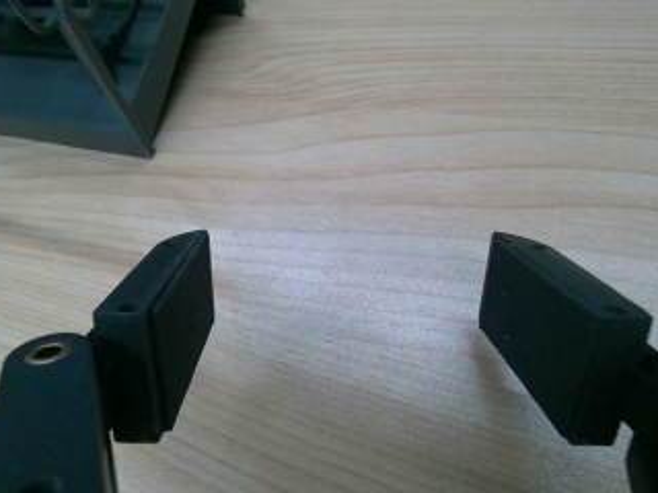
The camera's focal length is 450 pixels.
The spot at pixel (x=167, y=120) has a depth from the camera of 7.0 in.
The spot at pixel (x=340, y=415) has a depth from the camera of 4.4 in.
The spot at pixel (x=72, y=280) has a depth from the camera of 5.6 in.
The spot at pixel (x=5, y=210) has a depth from the camera of 6.4 in.
The spot at pixel (x=494, y=60) has a depth from the camera of 6.6 in.
The spot at pixel (x=371, y=128) has a depth from the camera of 6.3 in.
The camera depth at the spot at pixel (x=566, y=397) is 2.9 in.
The spot at pixel (x=494, y=60) and the spot at pixel (x=167, y=120) are 5.0 in apart.
